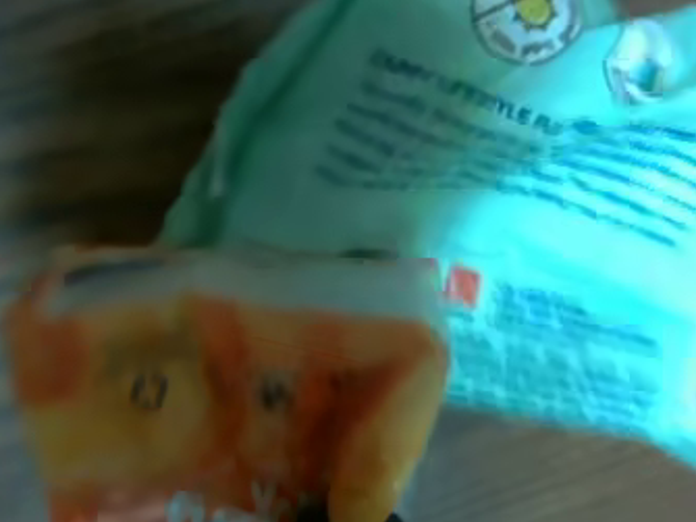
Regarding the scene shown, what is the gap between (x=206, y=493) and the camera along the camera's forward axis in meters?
0.090

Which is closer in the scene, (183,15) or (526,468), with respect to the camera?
(183,15)

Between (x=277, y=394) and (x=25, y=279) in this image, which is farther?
(x=25, y=279)

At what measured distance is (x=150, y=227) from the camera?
0.112 meters

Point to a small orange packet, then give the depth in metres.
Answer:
(219, 444), 0.089 metres

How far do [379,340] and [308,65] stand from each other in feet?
0.145

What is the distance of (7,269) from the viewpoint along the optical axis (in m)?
0.109

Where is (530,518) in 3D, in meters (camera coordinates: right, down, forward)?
(0.042, 0.059, 0.150)

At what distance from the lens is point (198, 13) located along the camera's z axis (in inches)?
4.06

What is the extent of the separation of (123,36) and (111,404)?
5.4 cm

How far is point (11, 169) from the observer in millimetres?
105

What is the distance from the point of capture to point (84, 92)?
103mm

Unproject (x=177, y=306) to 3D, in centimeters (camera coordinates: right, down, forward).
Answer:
(-2.3, 0.6, 8.9)

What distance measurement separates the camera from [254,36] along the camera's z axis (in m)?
0.106

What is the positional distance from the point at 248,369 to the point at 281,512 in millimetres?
19

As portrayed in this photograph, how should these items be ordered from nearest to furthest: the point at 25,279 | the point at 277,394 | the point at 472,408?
the point at 277,394
the point at 25,279
the point at 472,408

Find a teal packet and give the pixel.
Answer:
(676, 300)

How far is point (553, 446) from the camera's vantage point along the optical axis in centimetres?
14.4
